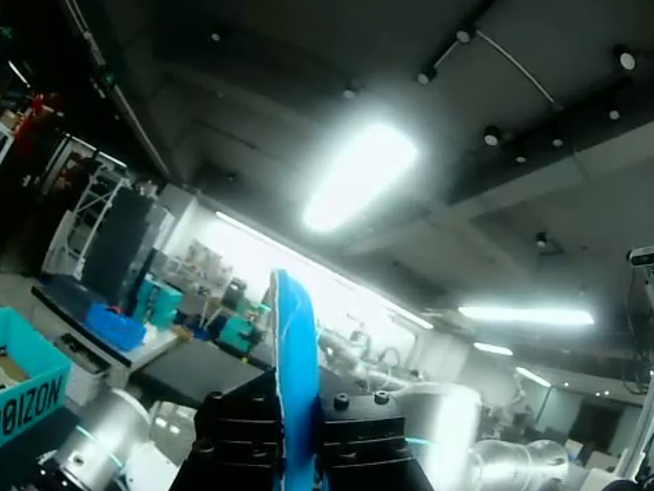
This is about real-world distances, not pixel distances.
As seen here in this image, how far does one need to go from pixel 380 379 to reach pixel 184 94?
4179 millimetres

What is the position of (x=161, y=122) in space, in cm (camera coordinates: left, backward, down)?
(249.3, -369.0, -194.9)

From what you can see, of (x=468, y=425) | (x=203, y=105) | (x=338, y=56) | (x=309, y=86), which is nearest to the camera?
(x=468, y=425)

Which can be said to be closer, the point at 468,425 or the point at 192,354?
the point at 468,425

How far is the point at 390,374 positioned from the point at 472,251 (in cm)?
276.2

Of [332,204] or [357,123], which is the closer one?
[357,123]

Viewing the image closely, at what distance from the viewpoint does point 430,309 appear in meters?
5.926

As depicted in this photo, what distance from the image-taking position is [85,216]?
300.3cm

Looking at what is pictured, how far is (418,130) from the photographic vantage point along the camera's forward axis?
8.237 ft

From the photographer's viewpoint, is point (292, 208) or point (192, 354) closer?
point (192, 354)

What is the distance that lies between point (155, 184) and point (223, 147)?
2.237 m

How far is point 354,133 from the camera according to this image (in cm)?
292.1

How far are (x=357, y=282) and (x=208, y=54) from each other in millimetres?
4953

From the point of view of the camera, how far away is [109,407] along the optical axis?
0.310 m

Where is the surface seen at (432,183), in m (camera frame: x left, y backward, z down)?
(-1.162, -3.035, -0.689)

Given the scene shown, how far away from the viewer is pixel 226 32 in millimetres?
2179

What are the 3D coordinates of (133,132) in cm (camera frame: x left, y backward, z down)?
(306.5, -371.6, -190.6)

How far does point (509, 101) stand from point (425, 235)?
262.3 centimetres

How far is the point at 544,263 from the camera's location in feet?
10.603

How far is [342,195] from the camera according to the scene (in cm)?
292.7

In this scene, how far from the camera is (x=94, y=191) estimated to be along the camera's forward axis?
122.77 inches

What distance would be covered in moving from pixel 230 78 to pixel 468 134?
2.412 metres

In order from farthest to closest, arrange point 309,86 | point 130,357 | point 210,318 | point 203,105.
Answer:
point 210,318
point 203,105
point 309,86
point 130,357
